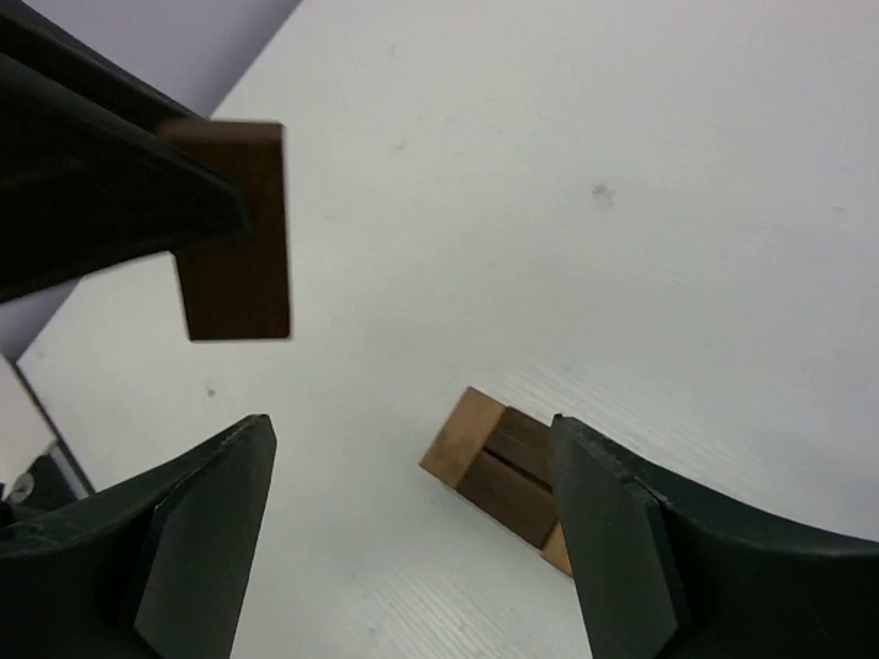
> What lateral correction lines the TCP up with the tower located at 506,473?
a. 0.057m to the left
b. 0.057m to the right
b
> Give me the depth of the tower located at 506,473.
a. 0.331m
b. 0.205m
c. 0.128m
a
